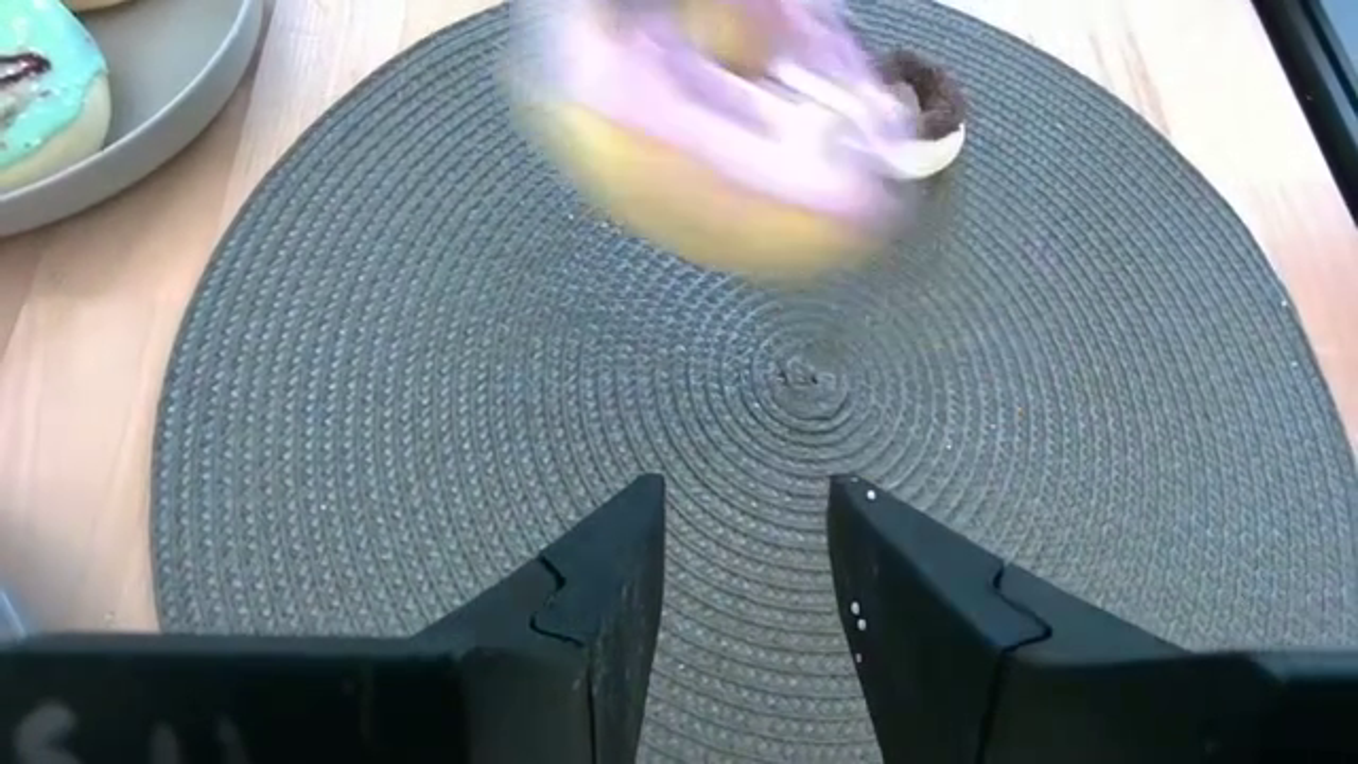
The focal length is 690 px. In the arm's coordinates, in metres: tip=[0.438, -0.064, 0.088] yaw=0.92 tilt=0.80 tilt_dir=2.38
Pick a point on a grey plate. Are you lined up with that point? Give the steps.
Grey plate: pixel (177, 43)
Where the gripper would land if it went straight down: (689, 596)
Error right in the image ≈ -0.178 m
Error up in the image ≈ 0.178 m
Image right, in the arm's axes = (cos(yaw), sin(yaw)) = (cos(0.92), sin(0.92)) = (0.606, 0.796)
Image up, in the arm's axes = (-sin(yaw), cos(yaw)) = (-0.796, 0.606)
Move = error right × image right + error up × image up = -0.178 × (0.606, 0.796) + 0.178 × (-0.796, 0.606) = (-0.250, -0.034) m
Goal = tip + move = (0.438, -0.064) + (-0.250, -0.034) = (0.188, -0.098) m
Length of the move = √((-0.250)² + (-0.034)²) = 0.252 m
Lined up (within 0.02 m)? 0.252 ≥ 0.02, so no
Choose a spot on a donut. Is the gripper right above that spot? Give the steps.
Donut: pixel (54, 71)
Where the gripper would land if it went straight down: (689, 596)
Error right in the image ≈ -0.188 m
Error up in the image ≈ 0.138 m
Image right, in the arm's axes = (cos(yaw), sin(yaw)) = (cos(0.92), sin(0.92)) = (0.606, 0.796)
Image up, in the arm's axes = (-sin(yaw), cos(yaw)) = (-0.796, 0.606)
Move = error right × image right + error up × image up = -0.188 × (0.606, 0.796) + 0.138 × (-0.796, 0.606) = (-0.224, -0.066) m
Goal = tip + move = (0.438, -0.064) + (-0.224, -0.066) = (0.214, -0.130) m
Length of the move = √((-0.224)² + (-0.066)²) = 0.234 m
Lined up (within 0.02 m)? 0.234 ≥ 0.02, so no
